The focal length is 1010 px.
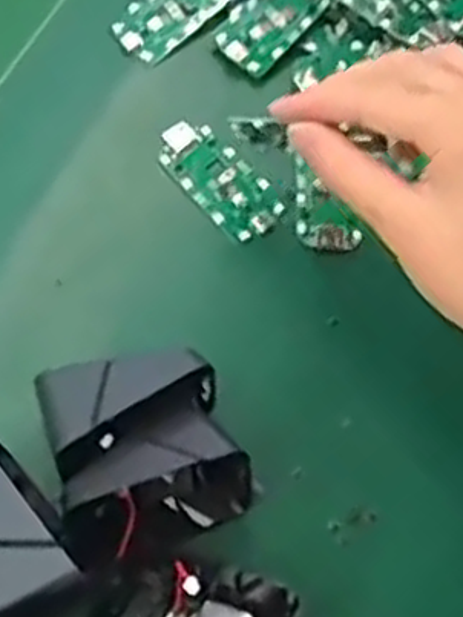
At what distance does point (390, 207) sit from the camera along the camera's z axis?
1.223 feet

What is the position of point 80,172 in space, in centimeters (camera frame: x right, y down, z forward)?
(-6.9, -6.2, 45.5)

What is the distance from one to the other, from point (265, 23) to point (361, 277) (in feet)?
0.446

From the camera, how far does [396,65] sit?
1.234ft

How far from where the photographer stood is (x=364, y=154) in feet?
1.243

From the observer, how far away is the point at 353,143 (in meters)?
0.382

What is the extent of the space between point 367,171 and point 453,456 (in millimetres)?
153

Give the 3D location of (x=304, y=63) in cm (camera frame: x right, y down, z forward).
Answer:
(3.5, -11.8, 48.6)

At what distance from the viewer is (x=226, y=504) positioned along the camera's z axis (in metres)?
0.392

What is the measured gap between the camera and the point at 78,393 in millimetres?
379

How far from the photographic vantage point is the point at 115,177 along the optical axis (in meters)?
0.456

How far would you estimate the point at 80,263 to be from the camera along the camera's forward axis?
17.16 inches

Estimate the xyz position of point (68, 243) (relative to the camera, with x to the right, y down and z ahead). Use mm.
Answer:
(-71, -29, 439)

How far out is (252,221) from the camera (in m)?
0.452

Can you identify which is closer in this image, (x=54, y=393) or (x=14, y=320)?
(x=54, y=393)

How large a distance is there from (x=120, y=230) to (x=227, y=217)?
48mm

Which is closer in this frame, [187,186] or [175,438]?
[175,438]

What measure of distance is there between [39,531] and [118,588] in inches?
1.93

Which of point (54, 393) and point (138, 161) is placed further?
point (138, 161)

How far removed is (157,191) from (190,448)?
0.138 m

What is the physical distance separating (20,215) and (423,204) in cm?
18.1
